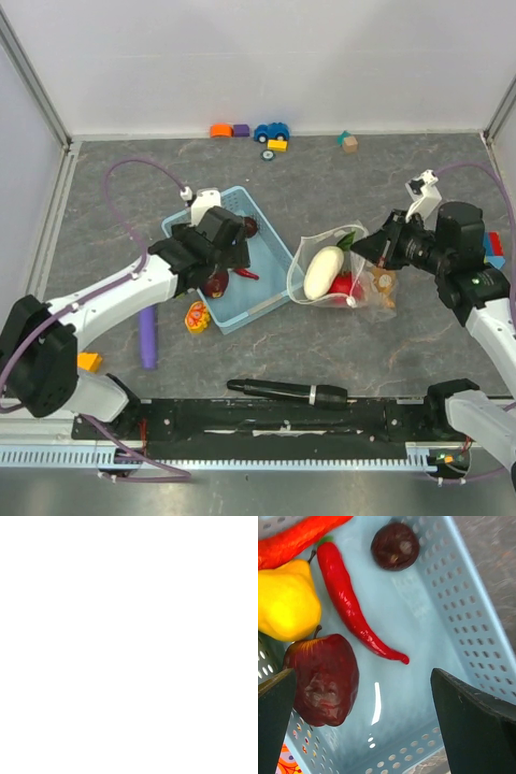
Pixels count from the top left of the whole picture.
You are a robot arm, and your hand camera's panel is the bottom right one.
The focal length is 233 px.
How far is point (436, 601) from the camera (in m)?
0.27
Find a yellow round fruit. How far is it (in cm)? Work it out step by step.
Position in the image: (279, 601)
Opposite edges: (269, 569), (290, 641)
Size in the image = √((290 - 269)² + (641 - 569)²) = 75 px
Physical size ≈ 6.5 cm
Depth = focal length · physical size / size in the image = 233 · 6.5 / 75 = 20.2 cm
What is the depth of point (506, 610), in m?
0.30
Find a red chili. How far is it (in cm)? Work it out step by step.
Position in the image: (355, 610)
Opposite edges: (317, 549), (388, 659)
Size in the image = √((388 - 317)² + (659 - 549)²) = 131 px
Physical size ≈ 13.8 cm
Depth = focal length · physical size / size in the image = 233 · 13.8 / 131 = 24.5 cm
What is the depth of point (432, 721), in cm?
27.9
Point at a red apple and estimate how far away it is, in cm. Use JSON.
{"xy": [323, 678], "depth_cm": 19.4}
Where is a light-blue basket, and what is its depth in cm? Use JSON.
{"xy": [468, 619], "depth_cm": 23.7}
